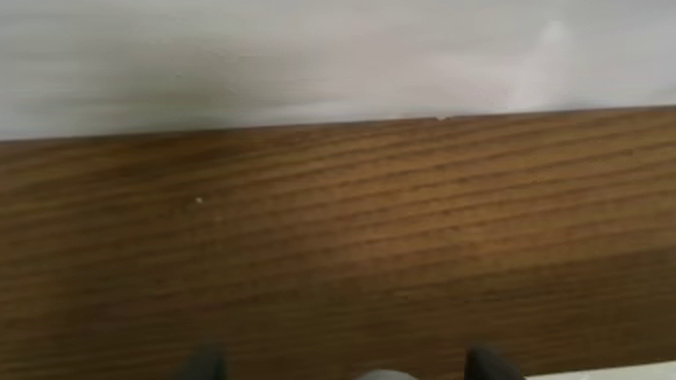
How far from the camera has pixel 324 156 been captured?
0.260 meters

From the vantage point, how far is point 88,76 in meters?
0.232

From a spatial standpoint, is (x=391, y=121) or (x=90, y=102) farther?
(x=391, y=121)

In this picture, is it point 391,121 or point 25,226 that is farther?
point 391,121

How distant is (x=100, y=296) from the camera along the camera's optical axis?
8.61 inches

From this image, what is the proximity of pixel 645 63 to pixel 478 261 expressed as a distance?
12.8cm

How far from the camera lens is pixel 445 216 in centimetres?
24.7

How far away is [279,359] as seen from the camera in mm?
211

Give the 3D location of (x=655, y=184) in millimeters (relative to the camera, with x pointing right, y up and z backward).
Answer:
(152, 3, -268)

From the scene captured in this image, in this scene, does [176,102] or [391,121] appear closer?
[176,102]

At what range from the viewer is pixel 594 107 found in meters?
0.288

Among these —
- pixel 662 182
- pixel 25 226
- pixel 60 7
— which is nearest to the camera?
pixel 60 7

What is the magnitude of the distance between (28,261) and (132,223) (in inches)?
1.62

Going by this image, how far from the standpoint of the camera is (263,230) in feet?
0.785

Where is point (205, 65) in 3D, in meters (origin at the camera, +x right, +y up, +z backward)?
(-0.055, 0.052, -0.234)

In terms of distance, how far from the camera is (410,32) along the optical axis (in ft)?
0.753

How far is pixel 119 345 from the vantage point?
0.689 ft

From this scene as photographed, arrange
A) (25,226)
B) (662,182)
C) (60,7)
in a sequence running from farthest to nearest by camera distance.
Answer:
(662,182) → (25,226) → (60,7)

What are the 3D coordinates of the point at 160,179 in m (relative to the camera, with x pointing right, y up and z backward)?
(-0.077, 0.005, -0.247)

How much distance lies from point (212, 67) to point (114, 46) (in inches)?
1.52

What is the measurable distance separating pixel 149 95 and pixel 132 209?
50 millimetres

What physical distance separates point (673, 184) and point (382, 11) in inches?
6.53
